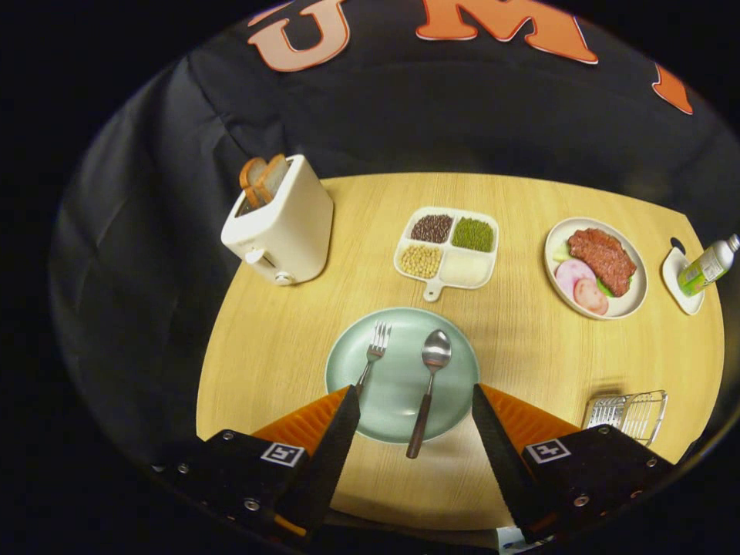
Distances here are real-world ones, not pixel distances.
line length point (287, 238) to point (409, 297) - 21.4 cm.
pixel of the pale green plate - (455, 370)
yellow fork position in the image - Yellow fork not found.
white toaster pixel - (284, 223)
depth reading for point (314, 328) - 40.9 cm.
